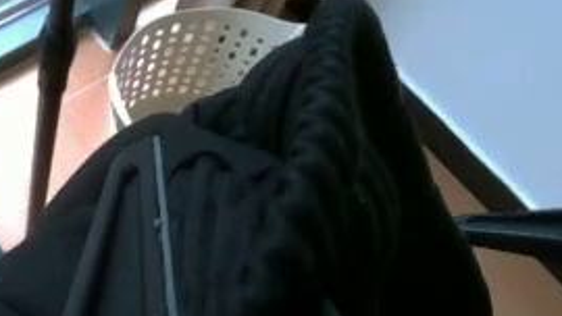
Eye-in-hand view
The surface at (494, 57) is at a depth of 59in.
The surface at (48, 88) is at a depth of 23in.
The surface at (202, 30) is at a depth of 51in.
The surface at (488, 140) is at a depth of 64in.
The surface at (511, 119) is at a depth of 61in.
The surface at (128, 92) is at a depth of 51in.
